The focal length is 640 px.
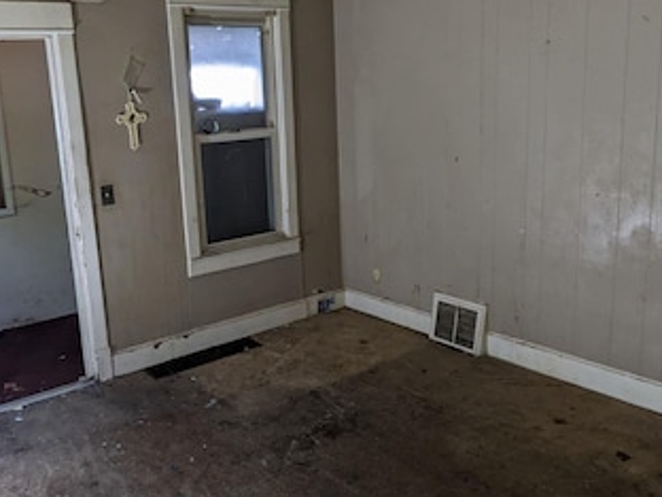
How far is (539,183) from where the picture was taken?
146 inches

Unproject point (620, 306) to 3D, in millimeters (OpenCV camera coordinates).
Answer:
(1471, 296, 3506)

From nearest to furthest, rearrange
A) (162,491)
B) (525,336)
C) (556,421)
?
(162,491), (556,421), (525,336)

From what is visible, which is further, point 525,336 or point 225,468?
point 525,336

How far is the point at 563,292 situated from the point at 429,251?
92 centimetres

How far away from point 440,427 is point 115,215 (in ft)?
7.19

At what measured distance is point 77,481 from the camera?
2853 millimetres

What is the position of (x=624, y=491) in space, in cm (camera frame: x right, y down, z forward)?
(118, 99, 280)

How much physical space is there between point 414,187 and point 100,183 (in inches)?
80.2

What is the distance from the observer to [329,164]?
480 cm

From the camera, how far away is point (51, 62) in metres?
3.41

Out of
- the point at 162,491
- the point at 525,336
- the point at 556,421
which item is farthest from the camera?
the point at 525,336

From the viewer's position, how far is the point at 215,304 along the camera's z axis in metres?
4.33

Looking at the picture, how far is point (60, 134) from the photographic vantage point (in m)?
3.50

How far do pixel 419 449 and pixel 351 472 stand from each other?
378 millimetres

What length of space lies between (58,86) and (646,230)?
318cm

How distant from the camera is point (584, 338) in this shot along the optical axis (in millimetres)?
3692

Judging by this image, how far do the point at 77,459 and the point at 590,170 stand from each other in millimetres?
2978

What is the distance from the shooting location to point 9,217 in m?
4.68

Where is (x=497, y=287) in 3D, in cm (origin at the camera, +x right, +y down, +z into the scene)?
(99, 23, 404)

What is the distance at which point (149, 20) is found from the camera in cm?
371

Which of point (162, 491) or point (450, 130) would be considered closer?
point (162, 491)

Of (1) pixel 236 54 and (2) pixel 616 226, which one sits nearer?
(2) pixel 616 226
